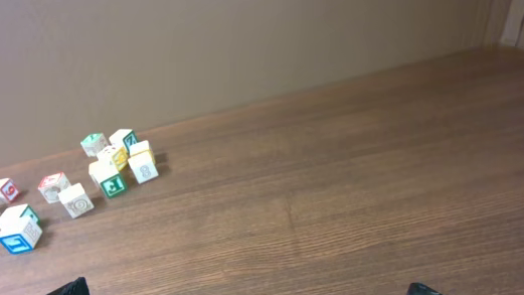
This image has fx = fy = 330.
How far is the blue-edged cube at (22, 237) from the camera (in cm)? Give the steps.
Real size ≈ 3.9 cm
Opposite edges: (9, 224), (33, 248)
Size in pixels = √((33 − 9)² + (248 − 224)²) = 34 px
Depth = focal length × real size / size in pixels = 330 × 3.9 / 34 = 37.9 cm
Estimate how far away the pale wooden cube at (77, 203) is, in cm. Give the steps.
Real size ≈ 3.8 cm
Opposite edges: (68, 188), (83, 213)
Size in pixels = √((83 − 68)² + (213 − 188)²) = 29 px
Depth = focal length × real size / size in pixels = 330 × 3.8 / 29 = 43.2 cm
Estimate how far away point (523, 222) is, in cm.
28.3
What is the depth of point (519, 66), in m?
0.51
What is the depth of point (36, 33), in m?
0.51
